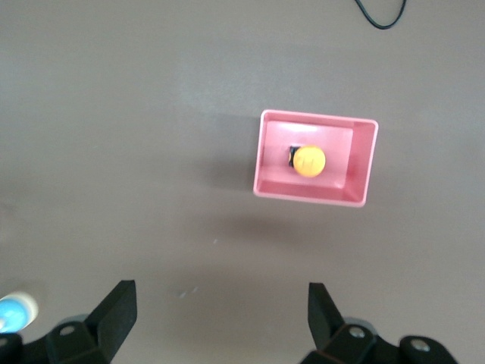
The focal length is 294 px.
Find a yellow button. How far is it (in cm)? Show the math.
Location: (309, 160)
Edges: (292, 161), (325, 161)
Size in the image = 325 - 292 = 33 px
Real size ~ 4.0 cm
Distance from the camera = focal length * real size / size in the image = 294 * 4.0 / 33 = 35.6 cm
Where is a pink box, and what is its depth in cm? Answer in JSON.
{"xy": [365, 163], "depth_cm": 37.4}
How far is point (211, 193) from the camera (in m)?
0.455
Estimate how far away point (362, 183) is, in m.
0.381
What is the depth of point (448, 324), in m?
0.473
